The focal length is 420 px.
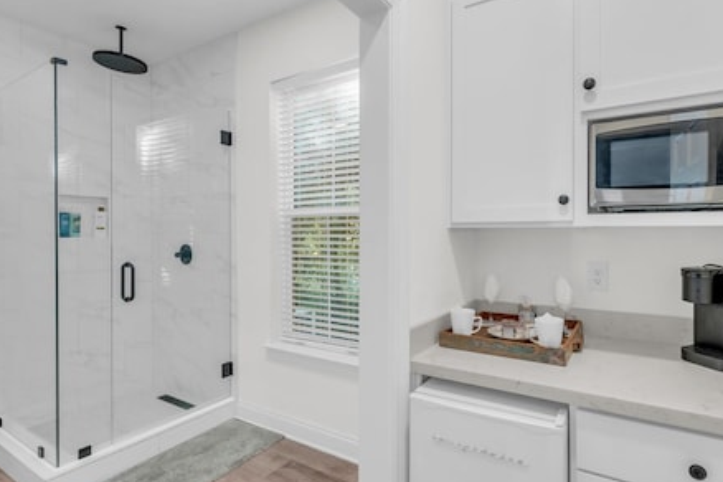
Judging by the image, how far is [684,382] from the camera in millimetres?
1051

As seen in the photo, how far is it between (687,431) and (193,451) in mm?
2539

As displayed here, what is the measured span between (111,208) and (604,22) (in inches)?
130

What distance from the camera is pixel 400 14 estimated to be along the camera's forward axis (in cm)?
135

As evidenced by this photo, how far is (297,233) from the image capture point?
2.75m

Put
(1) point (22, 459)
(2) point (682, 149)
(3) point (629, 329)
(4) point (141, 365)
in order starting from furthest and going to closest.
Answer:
1. (4) point (141, 365)
2. (1) point (22, 459)
3. (3) point (629, 329)
4. (2) point (682, 149)

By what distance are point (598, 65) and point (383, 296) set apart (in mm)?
1010

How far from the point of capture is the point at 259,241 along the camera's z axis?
2.86 meters

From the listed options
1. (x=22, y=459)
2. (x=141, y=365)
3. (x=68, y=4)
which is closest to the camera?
(x=22, y=459)

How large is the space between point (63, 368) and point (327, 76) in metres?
2.19

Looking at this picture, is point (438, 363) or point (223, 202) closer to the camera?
point (438, 363)

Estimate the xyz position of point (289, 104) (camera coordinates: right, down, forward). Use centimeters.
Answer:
(-43, -87, 277)

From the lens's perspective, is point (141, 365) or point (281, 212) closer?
point (281, 212)

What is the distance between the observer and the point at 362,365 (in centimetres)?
140

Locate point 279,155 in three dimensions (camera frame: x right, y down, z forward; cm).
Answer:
(-49, -54, 279)

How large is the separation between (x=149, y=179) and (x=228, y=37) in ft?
4.10

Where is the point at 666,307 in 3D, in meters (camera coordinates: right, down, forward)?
(1.16, 0.26, 1.42)

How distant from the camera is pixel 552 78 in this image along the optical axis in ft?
4.46

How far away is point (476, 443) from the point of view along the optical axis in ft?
3.78

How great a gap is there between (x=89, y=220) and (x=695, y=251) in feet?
11.4

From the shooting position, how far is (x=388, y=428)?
1.33m

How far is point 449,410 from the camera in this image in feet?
3.98
